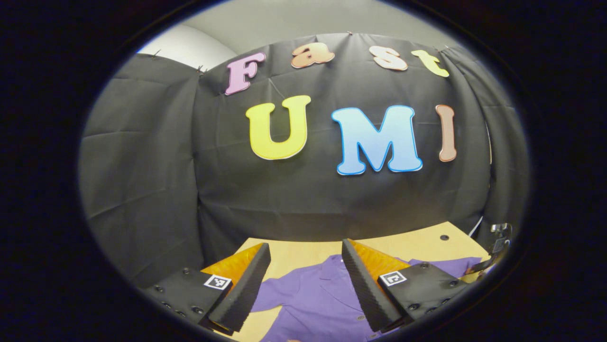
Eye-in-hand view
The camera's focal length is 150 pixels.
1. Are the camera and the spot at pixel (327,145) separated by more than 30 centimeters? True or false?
true
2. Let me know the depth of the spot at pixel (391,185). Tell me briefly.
I'd say 60.1 centimeters.
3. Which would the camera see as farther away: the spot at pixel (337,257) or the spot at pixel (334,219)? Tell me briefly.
The spot at pixel (334,219), by depth.
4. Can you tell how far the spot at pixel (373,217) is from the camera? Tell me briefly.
It's about 63.3 centimeters away.
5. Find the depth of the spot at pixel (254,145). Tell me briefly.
Maybe 71.7 centimeters.
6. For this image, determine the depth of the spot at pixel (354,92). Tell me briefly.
Its depth is about 57.5 centimeters.
